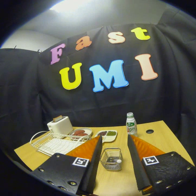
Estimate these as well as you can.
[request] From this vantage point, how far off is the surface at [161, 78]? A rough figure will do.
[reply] ~64 cm
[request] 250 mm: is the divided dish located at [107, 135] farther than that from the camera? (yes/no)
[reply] Yes
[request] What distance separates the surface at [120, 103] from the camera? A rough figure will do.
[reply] ~80 cm
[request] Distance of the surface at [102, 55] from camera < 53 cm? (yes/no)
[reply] No
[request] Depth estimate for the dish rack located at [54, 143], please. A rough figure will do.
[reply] ~53 cm
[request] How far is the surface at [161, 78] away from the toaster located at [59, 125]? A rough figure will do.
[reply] ~99 cm
